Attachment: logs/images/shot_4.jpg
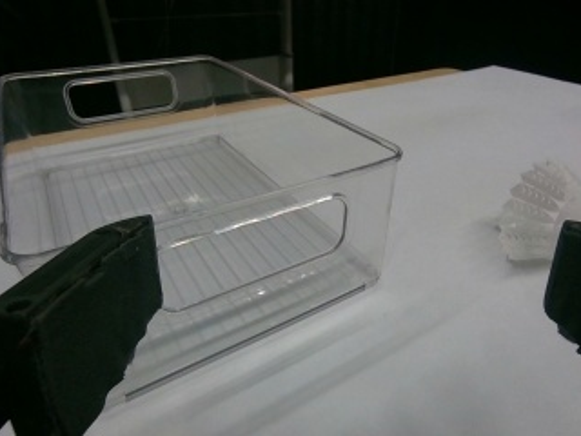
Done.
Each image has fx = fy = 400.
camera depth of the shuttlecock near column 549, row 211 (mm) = 223
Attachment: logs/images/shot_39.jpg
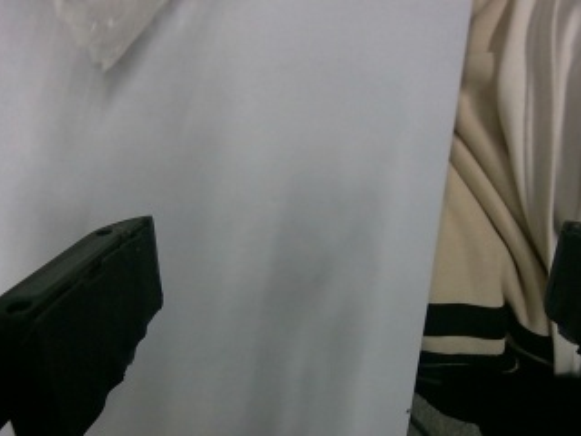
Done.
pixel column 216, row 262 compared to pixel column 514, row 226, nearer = pixel column 216, row 262
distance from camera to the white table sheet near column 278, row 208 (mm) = 169
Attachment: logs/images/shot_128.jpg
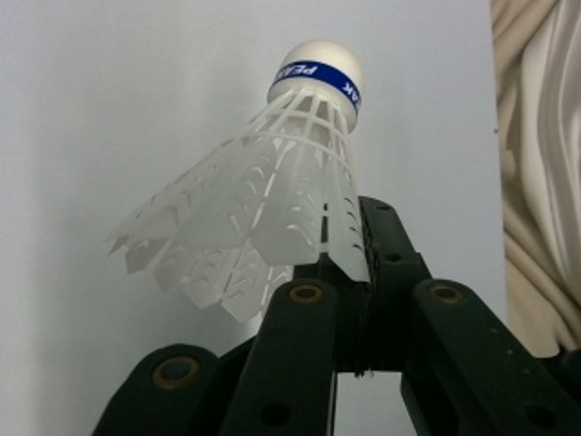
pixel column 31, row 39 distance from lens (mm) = 214
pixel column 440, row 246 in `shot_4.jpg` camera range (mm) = 247
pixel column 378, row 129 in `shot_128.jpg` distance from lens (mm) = 220
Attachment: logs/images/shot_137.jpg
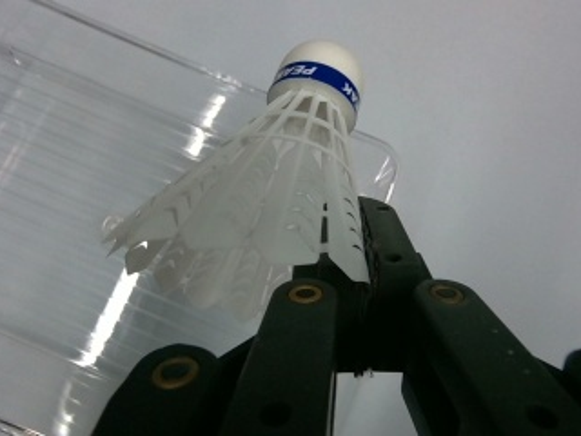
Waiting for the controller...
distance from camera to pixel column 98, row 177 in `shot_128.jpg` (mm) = 212
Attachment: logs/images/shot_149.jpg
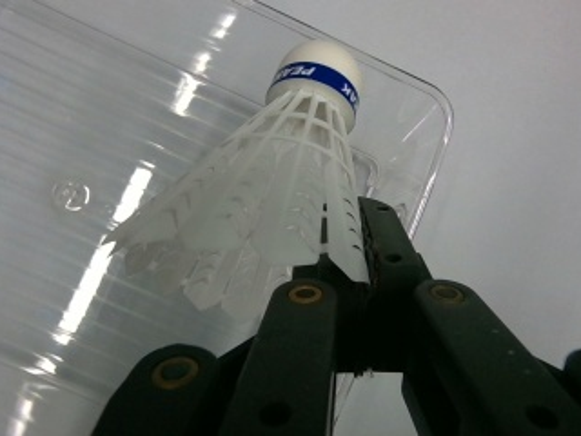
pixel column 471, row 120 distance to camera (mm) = 203
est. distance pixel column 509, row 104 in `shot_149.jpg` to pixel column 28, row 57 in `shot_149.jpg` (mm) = 242
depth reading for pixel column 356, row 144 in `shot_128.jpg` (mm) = 219
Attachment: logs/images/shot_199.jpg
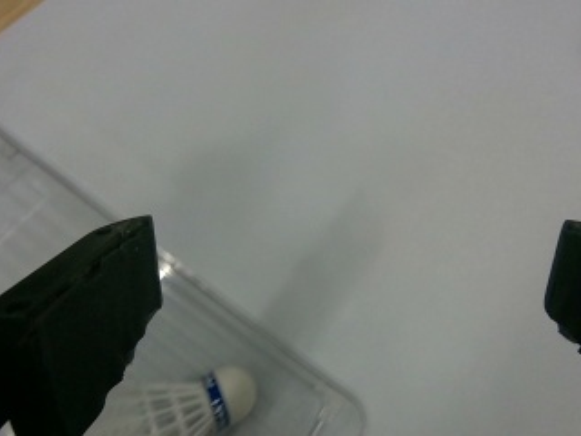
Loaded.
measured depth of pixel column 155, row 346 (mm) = 214
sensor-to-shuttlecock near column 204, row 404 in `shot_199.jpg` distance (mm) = 173
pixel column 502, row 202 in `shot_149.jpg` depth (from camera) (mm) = 199
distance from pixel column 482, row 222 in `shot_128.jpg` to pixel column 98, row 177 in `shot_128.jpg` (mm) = 212
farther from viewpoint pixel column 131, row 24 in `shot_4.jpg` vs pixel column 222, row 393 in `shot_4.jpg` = pixel column 131, row 24 in `shot_4.jpg`
